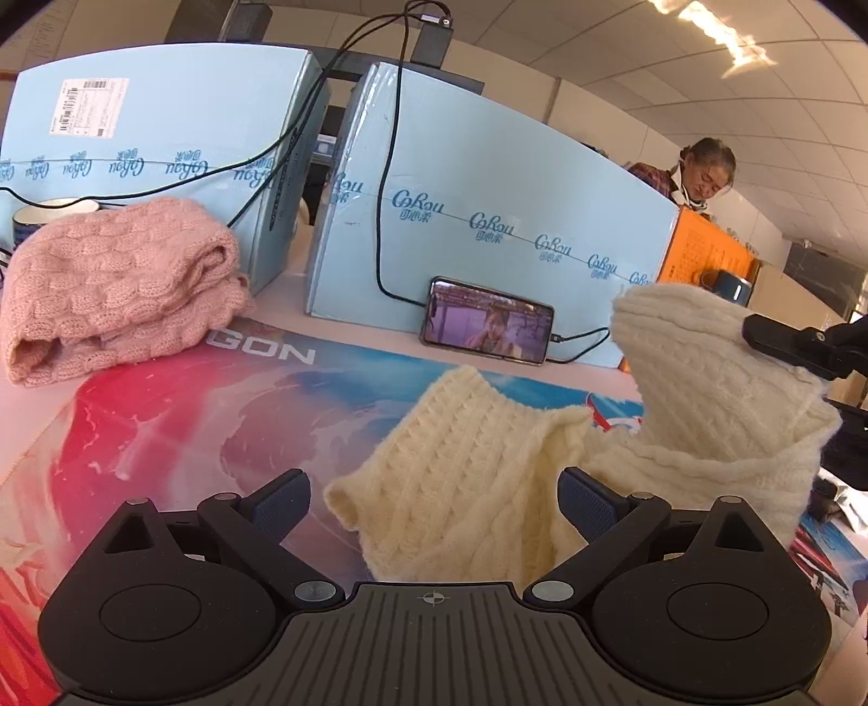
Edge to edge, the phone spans 77 mm.
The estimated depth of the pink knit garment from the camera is 203 mm.
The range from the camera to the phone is 459 mm.
